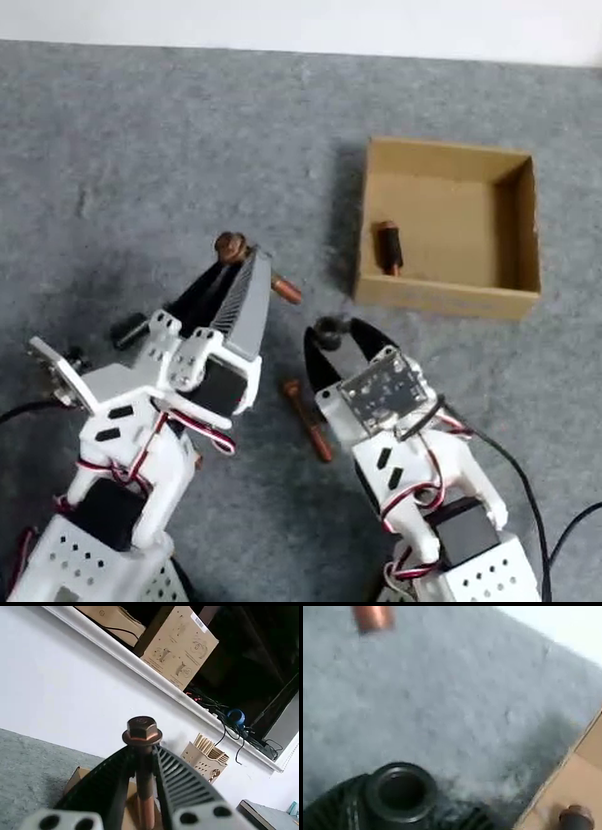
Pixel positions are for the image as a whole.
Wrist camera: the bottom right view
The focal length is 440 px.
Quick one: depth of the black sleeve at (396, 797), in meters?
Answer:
0.121
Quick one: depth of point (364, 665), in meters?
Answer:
0.335
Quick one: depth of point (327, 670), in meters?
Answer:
0.316
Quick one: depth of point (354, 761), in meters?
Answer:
0.263
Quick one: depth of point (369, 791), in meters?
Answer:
0.109
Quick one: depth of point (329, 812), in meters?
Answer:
0.105
